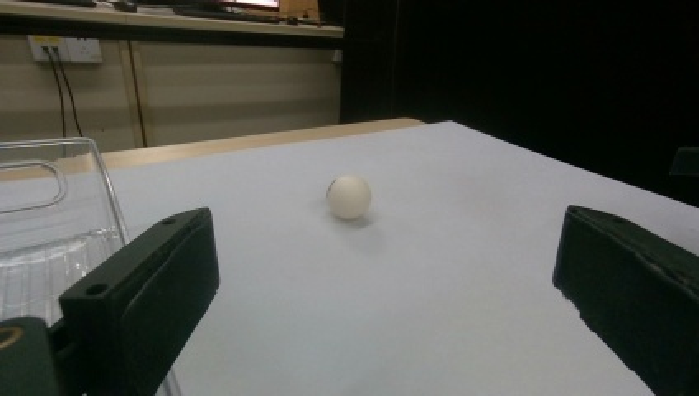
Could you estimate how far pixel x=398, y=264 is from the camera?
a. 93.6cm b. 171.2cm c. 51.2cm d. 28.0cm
d
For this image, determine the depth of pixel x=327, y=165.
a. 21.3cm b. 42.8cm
b
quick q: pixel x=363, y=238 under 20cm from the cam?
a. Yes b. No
b
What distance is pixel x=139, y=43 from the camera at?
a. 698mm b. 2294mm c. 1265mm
c
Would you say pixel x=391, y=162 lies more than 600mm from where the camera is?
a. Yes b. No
b
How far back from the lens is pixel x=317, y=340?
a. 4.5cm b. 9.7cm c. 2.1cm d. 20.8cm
d
